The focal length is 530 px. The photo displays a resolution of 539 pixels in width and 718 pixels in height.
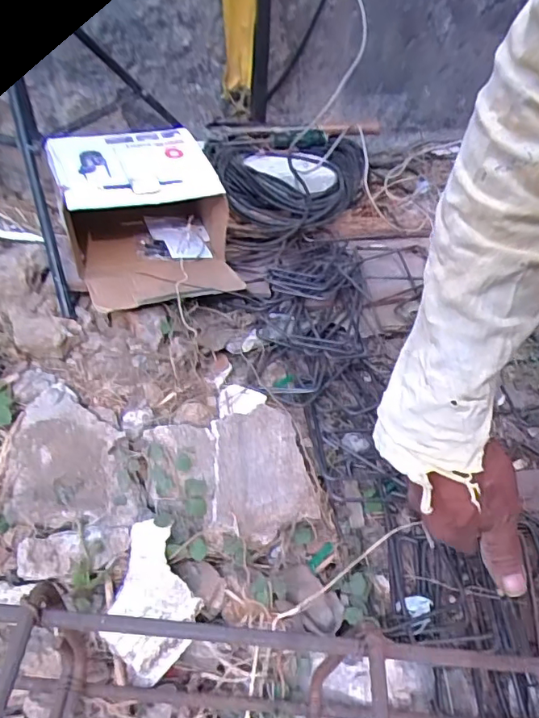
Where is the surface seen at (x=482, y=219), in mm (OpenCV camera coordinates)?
(116, -76, 289)

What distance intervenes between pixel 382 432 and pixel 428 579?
0.244 meters

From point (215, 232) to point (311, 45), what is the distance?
1.783 feet

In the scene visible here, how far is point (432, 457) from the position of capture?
13.83 inches

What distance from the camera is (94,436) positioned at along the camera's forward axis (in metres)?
0.567

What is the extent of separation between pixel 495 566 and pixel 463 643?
0.154 m

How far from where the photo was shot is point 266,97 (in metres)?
1.089

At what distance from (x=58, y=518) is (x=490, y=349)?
0.427 meters

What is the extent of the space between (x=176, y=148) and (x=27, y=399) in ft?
1.423

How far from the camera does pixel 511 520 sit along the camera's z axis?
1.184 feet

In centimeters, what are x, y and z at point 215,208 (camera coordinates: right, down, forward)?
(-8.0, -22.4, 79.2)

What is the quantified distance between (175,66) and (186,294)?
1.849ft

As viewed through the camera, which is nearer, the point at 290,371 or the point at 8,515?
the point at 8,515

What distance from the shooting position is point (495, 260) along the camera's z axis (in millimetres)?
291

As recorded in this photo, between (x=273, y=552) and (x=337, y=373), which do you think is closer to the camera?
(x=273, y=552)

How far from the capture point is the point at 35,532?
0.510 metres

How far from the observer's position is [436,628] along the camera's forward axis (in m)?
0.490

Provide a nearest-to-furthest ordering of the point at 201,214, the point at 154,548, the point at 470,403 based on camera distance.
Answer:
1. the point at 470,403
2. the point at 154,548
3. the point at 201,214

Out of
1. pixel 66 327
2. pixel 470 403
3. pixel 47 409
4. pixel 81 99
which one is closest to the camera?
pixel 470 403

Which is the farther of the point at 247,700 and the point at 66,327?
the point at 66,327

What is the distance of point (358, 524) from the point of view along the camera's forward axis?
57.2 centimetres

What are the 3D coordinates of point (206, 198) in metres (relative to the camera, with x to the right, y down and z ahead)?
(-0.090, -0.233, 0.768)

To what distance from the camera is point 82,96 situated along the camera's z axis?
100.4 centimetres
